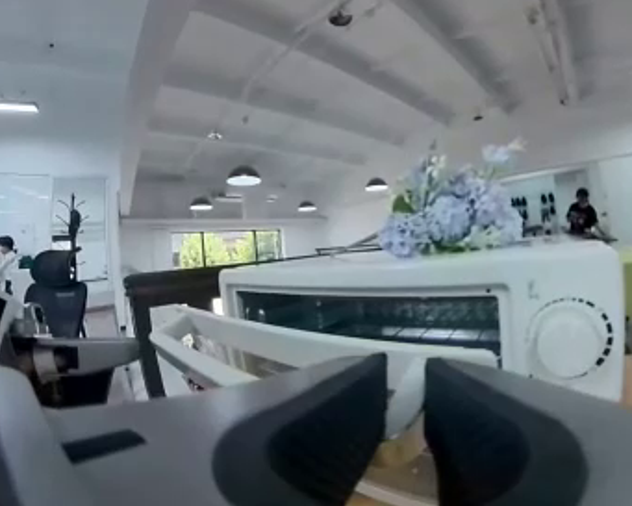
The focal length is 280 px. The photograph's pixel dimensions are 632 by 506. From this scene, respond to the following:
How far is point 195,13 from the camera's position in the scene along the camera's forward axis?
8.835ft

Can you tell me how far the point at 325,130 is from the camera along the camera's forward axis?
5.994m

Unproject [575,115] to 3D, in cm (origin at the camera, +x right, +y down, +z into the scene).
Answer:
(463.7, -254.6, 327.9)

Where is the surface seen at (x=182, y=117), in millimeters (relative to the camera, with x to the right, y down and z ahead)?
(-2757, -2534, 5249)

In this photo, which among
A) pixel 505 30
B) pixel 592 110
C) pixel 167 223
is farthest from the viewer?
pixel 167 223

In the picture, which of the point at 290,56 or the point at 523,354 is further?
the point at 290,56

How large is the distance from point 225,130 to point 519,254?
20.914 ft

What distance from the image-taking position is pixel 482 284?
0.160m

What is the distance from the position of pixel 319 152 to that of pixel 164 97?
11.544ft

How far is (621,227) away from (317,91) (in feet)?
20.417

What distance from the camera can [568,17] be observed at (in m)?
1.701

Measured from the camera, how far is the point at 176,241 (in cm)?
691.6

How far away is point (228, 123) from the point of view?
17.847 ft

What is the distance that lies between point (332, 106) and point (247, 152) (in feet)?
8.086

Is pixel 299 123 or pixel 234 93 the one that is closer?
pixel 234 93

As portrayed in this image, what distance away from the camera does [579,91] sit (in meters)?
3.084

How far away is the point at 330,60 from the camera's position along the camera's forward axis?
3.571m
